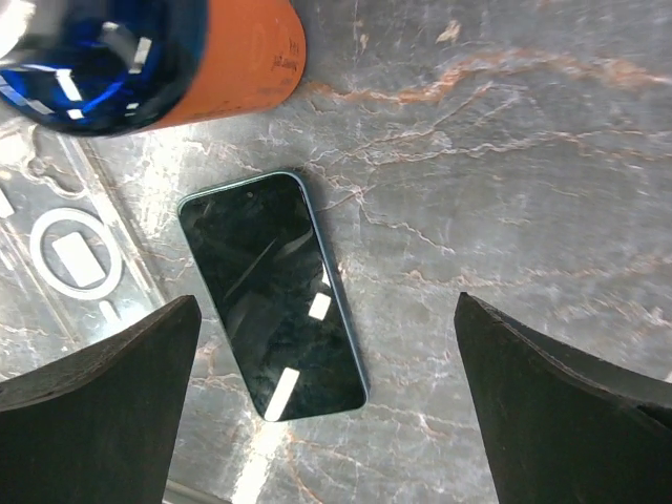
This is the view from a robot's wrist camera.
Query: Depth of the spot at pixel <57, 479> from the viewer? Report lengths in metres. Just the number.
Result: 0.072
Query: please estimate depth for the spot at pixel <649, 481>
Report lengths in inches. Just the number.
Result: 2.4
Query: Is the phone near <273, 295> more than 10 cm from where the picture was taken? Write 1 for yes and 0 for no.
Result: 1
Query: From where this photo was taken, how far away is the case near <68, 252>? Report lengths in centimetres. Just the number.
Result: 25.9
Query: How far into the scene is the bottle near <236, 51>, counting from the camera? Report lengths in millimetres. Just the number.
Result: 115
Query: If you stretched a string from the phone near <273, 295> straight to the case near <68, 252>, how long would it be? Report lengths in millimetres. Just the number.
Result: 123
